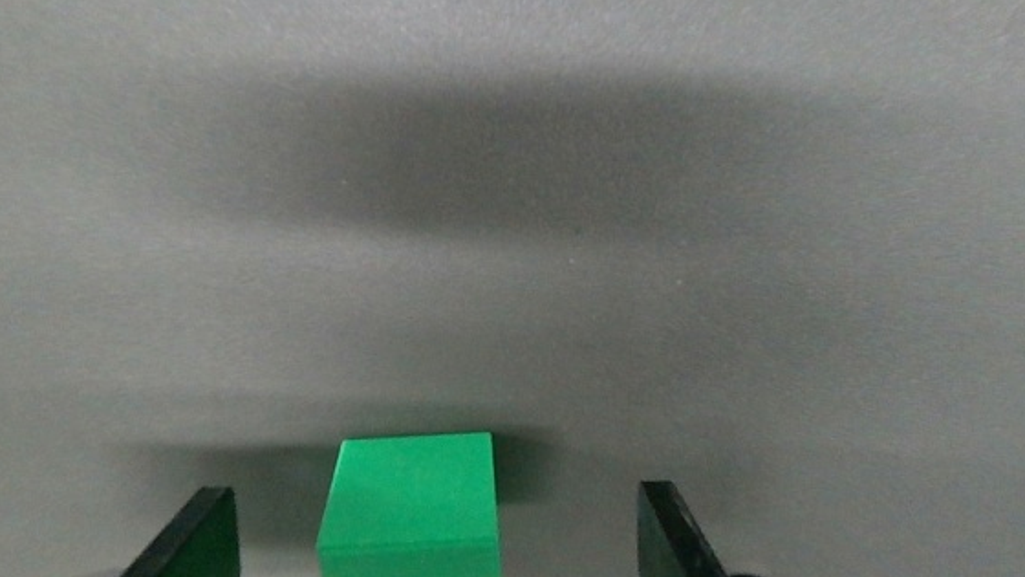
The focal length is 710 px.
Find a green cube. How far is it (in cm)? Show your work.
Pixel: (412, 576)
Edge pixels: (319, 560), (500, 549)
Span in pixels = sqrt((500 - 319)^2 + (560 - 549)^2) = 181 px
True span: about 3.5 cm
Distance from the camera = focal length * true span / span in pixels = 710 * 3.5 / 181 = 13.7 cm
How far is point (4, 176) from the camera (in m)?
0.140
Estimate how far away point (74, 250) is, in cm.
14.6
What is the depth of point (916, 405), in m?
0.165
